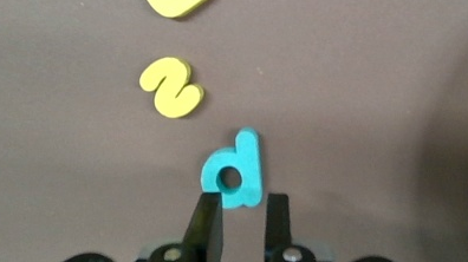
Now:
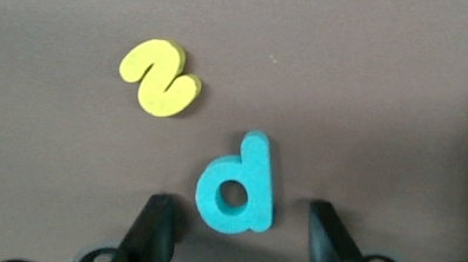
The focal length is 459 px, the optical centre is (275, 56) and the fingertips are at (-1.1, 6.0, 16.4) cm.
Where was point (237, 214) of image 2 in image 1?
[234, 193]
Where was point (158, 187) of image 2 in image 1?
[172, 173]
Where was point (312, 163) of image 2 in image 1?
[291, 152]
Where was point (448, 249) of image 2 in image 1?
[400, 219]
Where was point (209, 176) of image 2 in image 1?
[211, 164]
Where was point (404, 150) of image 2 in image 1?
[362, 142]
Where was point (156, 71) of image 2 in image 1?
[168, 82]
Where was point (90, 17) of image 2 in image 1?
[115, 40]
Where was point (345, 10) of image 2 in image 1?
[315, 31]
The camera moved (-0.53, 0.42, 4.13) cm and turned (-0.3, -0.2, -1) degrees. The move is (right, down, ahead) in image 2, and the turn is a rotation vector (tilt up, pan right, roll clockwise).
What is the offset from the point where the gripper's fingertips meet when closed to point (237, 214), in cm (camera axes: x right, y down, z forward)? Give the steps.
Match in image 1: (234, 193)
Lens distortion: small
Corrected for the turn = (234, 193) rotated by (0.3, 0.2, 1) degrees = (233, 190)
Shift in y = 190 - 214 = -24 px
Pixels from centre = 190 - 56 = 134 px
Depth = (focal length * move down - pixels from centre * move ahead) / shift = (459 * 0.42 - 134 * 4.13) / (-24) = (192.78 - 553.42) / (-24) = -360.64 / (-24) = 15.0 cm
Right of the camera = (x - centre x) * depth / focal length = (237 - 275) * 15.0 / 459 = -1.2 cm
Down from the camera = (y - centre y) * depth / focal length = (214 - 56) * 15.0 / 459 = 5.2 cm
Offset = (right, down, depth) - fingertips = (-1.2, 5.2, 15.0) - (-1.1, 6.0, 16.4) = (-0.1, -0.8, -1.4) cm
Between the fingers? yes
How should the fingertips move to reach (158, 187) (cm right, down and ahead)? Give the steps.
Match in image 1: (172, 173)
Lens distortion: small
Corrected for the turn = (172, 173) rotated by (0.3, 0.2, 1) degrees = (172, 169)
Shift in y = 169 - 187 = -18 px
Pixels from centre = 169 - 56 = 113 px
Depth = (focal length * move down - pixels from centre * move ahead) / shift = (459 * 0.42 - 113 * 4.13) / (-18) = (192.78 - 466.69) / (-18) = -273.91 / (-18) = 15.2 cm
Right of the camera = (x - centre x) * depth / focal length = (158 - 275) * 15.2 / 459 = -3.9 cm
Down from the camera = (y - centre y) * depth / focal length = (187 - 56) * 15.2 / 459 = 4.3 cm
Offset = (right, down, depth) - fingertips = (-3.9, 4.3, 15.2) - (-1.1, 6.0, 16.4) = (-2.8, -1.7, -1.2) cm
Between the fingers? maybe
